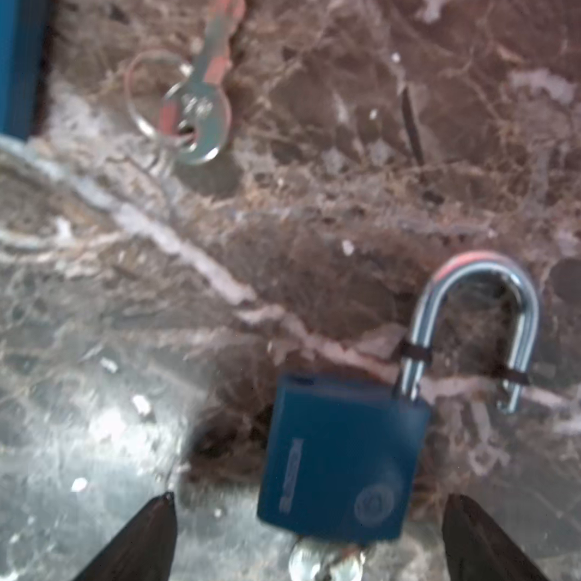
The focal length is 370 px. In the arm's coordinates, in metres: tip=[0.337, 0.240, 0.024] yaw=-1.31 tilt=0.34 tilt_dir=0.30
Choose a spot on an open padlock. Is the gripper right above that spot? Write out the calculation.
Open padlock: pixel (338, 461)
Going straight down, the gripper lands at: (303, 517)
Gap right in the image ≈ 0.008 m
Gap up in the image ≈ 0.019 m
Image right, in the arm's axes = (cos(yaw), sin(yaw)) = (cos(-1.31), sin(-1.31)) = (0.258, -0.966)
Image up, in the arm's axes = (-sin(yaw), cos(yaw)) = (0.966, 0.258)
Move = gap right × image right + gap up × image up = 0.008 × (0.258, -0.966) + 0.019 × (0.966, 0.258) = (0.020, -0.003) m
Target = tip + move = (0.337, 0.240) + (0.020, -0.003) = (0.357, 0.237) m
Length of the move = √(0.020² + (-0.003)²) = 0.02022 m
Lined up (within 0.02 m)? 0.02022 ≥ 0.02, so no
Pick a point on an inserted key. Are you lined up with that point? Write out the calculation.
Inserted key: pixel (326, 574)
Going straight down, the gripper lands at: (303, 517)
Gap right in the image ≈ 0.006 m
Gap up in the image ≈ -0.023 m
Image right, in the arm's axes = (cos(yaw), sin(yaw)) = (cos(-1.31), sin(-1.31)) = (0.258, -0.966)
Image up, in the arm's axes = (-sin(yaw), cos(yaw)) = (0.966, 0.258)
Move = gap right × image right + gap up × image up = 0.006 × (0.258, -0.966) + (-0.023) × (0.966, 0.258) = (-0.021, -0.012) m
Target = tip + move = (0.337, 0.240) + (-0.021, -0.012) = (0.316, 0.228) m
Length of the move = √((-0.021)² + (-0.012)²) = 0.024 m
Lined up (within 0.02 m)? 0.024 ≥ 0.02, so no
